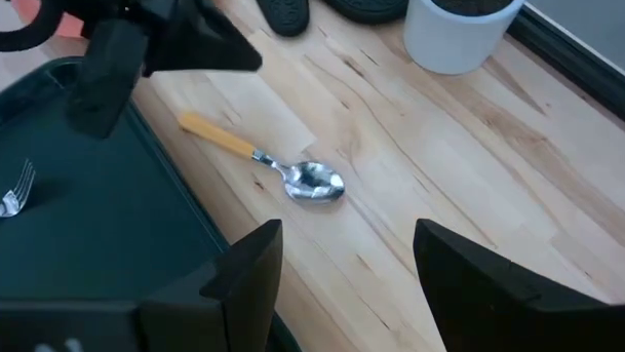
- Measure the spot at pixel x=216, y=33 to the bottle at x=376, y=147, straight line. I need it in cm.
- Not in frame.
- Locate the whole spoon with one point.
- x=268, y=159
